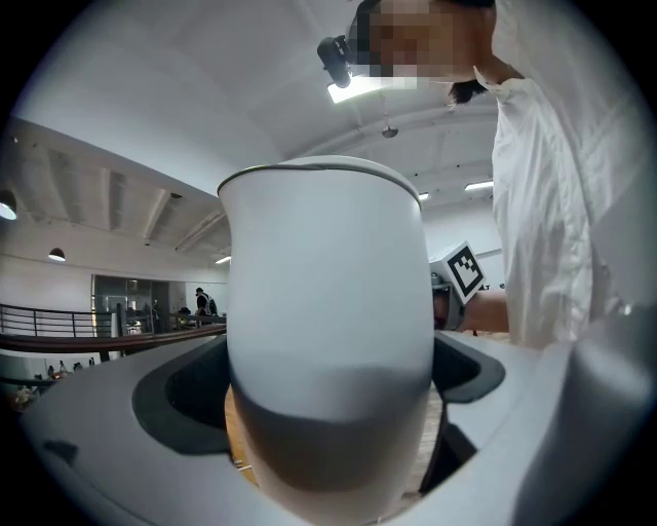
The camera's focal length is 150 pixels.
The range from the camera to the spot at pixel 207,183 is 4ft.
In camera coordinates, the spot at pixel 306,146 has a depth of 7ft.
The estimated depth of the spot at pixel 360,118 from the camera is 6ft.
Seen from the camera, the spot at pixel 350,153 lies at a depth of 8ft.
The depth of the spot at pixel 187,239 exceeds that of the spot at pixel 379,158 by 3ft.
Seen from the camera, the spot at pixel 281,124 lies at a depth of 6ft.
